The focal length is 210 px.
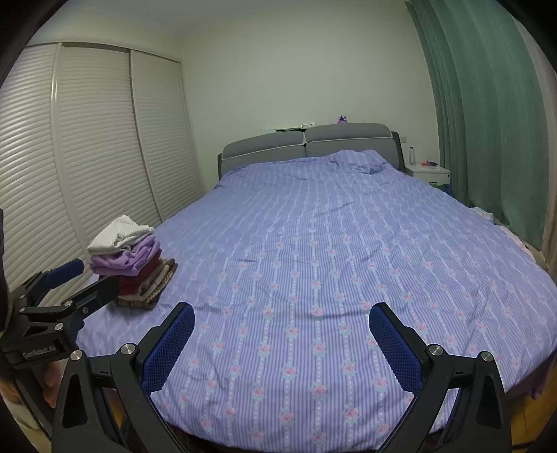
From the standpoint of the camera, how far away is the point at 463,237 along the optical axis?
479 millimetres

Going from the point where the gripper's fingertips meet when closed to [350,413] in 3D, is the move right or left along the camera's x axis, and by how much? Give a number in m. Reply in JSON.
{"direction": "right", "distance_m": 0.099}

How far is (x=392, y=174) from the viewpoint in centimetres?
115.6

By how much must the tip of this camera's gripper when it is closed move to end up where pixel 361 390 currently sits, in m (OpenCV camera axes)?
(0.121, 0.194, 0.120)

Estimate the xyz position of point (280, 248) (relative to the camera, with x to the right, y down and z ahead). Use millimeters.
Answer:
(-2, 26, 610)

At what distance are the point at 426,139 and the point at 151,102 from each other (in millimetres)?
2826

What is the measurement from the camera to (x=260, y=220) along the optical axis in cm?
81.7

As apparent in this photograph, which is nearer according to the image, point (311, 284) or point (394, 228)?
point (311, 284)

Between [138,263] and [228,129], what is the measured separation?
6.833 feet

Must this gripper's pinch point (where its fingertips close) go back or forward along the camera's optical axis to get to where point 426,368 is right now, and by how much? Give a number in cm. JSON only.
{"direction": "back", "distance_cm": 6.8}

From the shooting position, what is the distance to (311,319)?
39.2 centimetres

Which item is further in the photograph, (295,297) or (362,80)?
(362,80)

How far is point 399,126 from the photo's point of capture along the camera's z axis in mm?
1753

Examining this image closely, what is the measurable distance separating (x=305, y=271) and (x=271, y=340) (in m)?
0.194

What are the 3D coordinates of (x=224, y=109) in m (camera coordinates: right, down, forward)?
(-0.628, -1.417, 1.997)

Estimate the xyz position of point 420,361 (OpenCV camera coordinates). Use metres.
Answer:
(0.058, 0.051, 0.064)

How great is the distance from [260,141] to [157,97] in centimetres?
121.9

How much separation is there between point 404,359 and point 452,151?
2.206 m

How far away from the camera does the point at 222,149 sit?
2.202m

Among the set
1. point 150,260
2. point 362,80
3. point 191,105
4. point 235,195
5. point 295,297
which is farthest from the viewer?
point 191,105

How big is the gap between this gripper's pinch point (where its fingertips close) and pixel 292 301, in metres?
0.324

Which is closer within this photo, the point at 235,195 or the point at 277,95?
the point at 235,195

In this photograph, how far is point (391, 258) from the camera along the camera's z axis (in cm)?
48.7

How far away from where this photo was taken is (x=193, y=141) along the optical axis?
2205 mm

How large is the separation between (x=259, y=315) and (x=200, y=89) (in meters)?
2.553

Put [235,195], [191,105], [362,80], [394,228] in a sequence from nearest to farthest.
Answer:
[394,228]
[235,195]
[362,80]
[191,105]

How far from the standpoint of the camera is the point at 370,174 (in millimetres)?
1284
